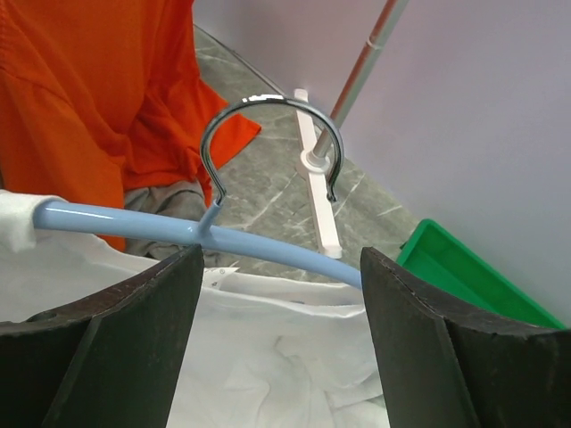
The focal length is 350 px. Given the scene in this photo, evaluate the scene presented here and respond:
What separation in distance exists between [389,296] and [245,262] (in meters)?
0.418

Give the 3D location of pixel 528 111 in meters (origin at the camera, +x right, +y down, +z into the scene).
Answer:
(0.316, -0.136, 0.465)

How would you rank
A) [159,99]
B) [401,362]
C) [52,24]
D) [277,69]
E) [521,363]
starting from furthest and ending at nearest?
[277,69] → [159,99] → [52,24] → [401,362] → [521,363]

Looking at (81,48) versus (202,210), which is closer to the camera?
(81,48)

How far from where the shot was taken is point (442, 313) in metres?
0.078

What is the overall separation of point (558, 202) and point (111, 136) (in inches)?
23.90

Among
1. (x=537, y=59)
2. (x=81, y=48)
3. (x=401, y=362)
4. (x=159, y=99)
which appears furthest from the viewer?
(x=159, y=99)

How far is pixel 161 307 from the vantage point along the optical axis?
10.4 cm

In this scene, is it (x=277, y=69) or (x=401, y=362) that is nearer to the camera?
(x=401, y=362)

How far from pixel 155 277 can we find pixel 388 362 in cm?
7.5

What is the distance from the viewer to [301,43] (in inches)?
25.84

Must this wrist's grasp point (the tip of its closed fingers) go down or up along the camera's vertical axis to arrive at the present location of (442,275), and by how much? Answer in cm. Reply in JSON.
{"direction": "down", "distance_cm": 8.9}

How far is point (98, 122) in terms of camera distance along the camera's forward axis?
360 millimetres

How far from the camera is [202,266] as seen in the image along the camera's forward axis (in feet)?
0.495

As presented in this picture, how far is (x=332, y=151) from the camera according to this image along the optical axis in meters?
0.681

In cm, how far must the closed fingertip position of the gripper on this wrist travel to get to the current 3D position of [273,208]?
42.4

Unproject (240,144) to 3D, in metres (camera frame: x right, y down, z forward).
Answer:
(-0.091, -0.118, 0.614)

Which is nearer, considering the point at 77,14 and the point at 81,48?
the point at 77,14

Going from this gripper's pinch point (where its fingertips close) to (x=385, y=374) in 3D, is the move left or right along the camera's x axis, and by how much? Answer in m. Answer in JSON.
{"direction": "right", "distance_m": 0.035}

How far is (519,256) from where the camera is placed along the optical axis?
1.872ft

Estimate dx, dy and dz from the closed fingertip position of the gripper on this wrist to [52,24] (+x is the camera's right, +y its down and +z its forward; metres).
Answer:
(-0.172, -0.157, 0.107)

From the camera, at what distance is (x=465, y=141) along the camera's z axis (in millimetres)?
539

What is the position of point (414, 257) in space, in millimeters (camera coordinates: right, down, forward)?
(209, 77, 600)

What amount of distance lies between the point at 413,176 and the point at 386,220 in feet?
0.301

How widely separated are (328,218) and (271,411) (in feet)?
0.937

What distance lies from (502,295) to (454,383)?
602 millimetres

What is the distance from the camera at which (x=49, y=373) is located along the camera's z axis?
0.058 m
